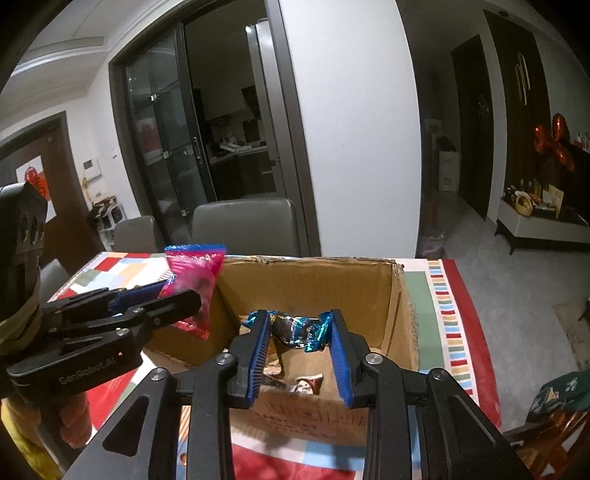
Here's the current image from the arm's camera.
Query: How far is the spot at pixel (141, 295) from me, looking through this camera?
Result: ~5.7 inches
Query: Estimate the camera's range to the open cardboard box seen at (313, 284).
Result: ~9.9 inches
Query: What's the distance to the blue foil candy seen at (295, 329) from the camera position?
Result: ~4.8 inches
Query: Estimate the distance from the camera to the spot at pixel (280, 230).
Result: ~22.9 inches
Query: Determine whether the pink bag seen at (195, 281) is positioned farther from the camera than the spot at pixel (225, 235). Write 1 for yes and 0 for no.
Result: 0
